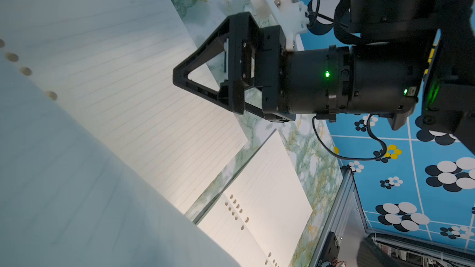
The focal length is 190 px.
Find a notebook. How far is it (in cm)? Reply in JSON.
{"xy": [98, 42], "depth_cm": 16.6}
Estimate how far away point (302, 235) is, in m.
0.412
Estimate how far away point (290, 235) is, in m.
0.375
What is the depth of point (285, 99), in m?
0.168
